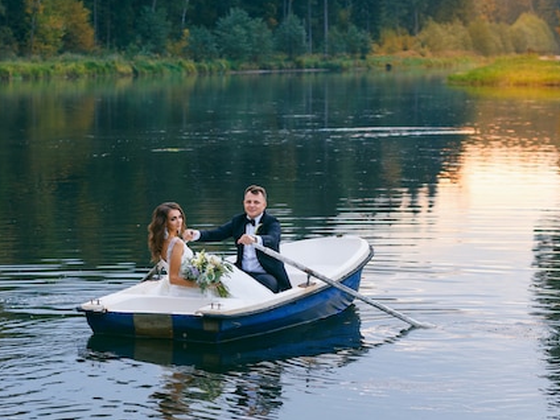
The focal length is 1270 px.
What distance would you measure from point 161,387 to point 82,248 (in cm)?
690

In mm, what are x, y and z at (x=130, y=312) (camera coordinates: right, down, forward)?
(-1402, 958, 11820)

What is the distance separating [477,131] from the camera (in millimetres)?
38563

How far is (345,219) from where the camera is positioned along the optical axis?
67.3 feet

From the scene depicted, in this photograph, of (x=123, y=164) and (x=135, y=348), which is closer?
(x=135, y=348)

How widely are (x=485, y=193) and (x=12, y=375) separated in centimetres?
1471

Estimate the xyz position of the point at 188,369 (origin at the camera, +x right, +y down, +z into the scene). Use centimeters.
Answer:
(-82, 143, 1132)

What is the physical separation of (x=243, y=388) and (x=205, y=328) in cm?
119

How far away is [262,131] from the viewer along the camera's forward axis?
39.3 metres

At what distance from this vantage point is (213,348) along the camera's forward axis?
12.0m

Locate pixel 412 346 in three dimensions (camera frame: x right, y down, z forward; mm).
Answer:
(1267, 1306, 12158)

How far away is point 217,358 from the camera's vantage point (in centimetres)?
1170

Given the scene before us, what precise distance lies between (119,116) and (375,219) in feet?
83.2

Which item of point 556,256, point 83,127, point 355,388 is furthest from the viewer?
point 83,127

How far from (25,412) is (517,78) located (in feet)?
202

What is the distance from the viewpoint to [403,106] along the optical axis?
52.6 meters

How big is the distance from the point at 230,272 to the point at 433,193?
1237cm

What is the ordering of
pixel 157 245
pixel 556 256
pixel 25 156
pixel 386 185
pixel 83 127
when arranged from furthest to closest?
pixel 83 127, pixel 25 156, pixel 386 185, pixel 556 256, pixel 157 245

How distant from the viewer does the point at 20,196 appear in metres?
23.4

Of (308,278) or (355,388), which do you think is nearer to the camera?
(355,388)

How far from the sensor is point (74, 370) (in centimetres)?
1108

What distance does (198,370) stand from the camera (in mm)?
11293

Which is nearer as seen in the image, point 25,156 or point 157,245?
point 157,245
